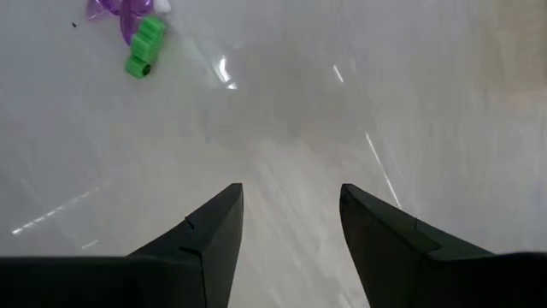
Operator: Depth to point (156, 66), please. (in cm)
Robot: 16.3
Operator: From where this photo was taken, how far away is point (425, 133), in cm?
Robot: 17.0
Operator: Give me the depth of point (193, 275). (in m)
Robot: 0.052
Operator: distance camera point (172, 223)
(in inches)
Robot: 7.5
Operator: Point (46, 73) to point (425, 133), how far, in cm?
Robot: 23.3
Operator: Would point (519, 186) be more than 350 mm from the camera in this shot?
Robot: No
